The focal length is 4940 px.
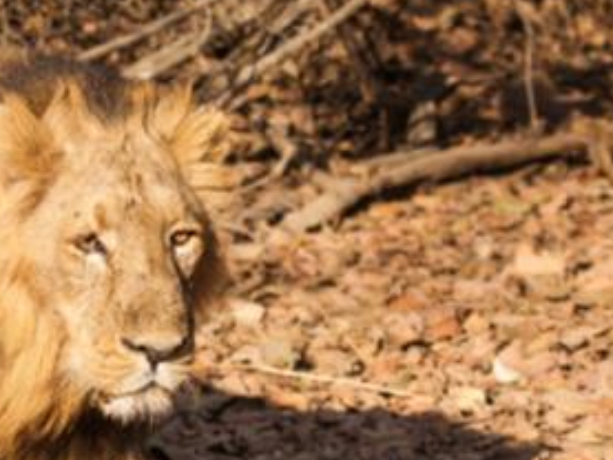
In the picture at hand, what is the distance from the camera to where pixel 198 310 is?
32.4 ft

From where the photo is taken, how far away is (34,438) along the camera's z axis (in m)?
9.95

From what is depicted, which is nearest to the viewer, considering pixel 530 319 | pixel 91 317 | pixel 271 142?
pixel 91 317

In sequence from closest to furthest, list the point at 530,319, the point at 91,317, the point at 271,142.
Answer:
the point at 91,317 → the point at 530,319 → the point at 271,142

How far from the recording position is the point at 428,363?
1586cm

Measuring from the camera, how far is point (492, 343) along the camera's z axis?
16145 millimetres

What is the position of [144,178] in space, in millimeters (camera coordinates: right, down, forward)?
(-318, -102, 9707)

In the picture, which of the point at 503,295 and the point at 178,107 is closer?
the point at 178,107

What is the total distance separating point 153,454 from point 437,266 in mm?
4055

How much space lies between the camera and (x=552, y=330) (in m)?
16.4

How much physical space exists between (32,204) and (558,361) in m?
6.20

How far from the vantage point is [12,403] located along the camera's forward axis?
32.2 ft

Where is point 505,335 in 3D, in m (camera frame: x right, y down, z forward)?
(0.66, 0.35, 16.30)

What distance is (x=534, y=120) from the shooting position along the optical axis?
67.8 ft

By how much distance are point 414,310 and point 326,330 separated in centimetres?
50

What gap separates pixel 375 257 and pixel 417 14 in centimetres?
515

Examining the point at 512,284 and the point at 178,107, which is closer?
the point at 178,107

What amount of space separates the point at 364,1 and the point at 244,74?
64cm

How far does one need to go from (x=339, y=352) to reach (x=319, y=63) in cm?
580

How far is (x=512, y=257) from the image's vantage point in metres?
18.1

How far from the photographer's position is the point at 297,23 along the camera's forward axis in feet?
67.4

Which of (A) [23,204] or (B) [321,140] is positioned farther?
(B) [321,140]

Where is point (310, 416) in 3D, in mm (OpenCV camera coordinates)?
(13, 562, 14861)
